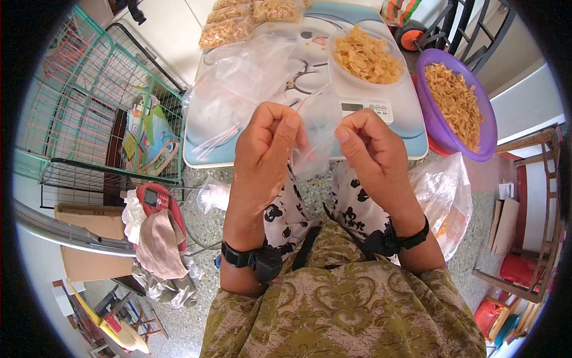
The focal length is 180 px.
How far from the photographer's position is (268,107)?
0.628 ft

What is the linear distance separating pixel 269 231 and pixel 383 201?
0.945 ft

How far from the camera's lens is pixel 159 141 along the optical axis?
2.791 ft

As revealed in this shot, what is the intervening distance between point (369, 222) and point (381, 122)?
0.29m

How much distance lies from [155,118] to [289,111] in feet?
3.64

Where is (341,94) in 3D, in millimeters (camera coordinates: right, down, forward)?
(100, -176, 346)

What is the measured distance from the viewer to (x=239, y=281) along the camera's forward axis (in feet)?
0.81

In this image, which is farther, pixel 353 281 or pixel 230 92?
pixel 230 92

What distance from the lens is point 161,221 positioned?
41.4 centimetres

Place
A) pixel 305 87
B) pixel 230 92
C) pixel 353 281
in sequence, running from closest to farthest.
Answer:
1. pixel 353 281
2. pixel 230 92
3. pixel 305 87

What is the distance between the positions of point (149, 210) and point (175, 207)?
12.1 centimetres

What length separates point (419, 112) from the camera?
35.5cm

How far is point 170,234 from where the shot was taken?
16.37 inches

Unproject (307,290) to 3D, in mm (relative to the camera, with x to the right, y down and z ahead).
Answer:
(20, 160, 230)

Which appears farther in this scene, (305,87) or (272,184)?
(305,87)

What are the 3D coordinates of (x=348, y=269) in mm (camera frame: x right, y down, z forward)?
(89, 147, 264)

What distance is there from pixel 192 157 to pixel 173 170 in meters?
0.71

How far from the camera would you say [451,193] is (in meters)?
0.37

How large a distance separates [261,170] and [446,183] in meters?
0.48

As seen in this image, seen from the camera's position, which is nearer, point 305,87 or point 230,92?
point 230,92

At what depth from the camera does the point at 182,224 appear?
461 millimetres

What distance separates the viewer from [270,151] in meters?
0.18

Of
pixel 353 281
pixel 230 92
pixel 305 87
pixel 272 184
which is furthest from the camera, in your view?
pixel 305 87
